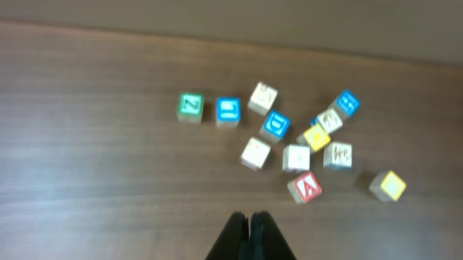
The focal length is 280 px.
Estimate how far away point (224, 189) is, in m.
0.378
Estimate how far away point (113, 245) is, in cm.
33.6
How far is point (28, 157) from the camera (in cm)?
35.0
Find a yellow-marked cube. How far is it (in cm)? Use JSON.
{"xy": [314, 138], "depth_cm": 38.6}
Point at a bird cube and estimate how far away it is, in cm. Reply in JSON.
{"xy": [305, 187], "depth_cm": 36.5}
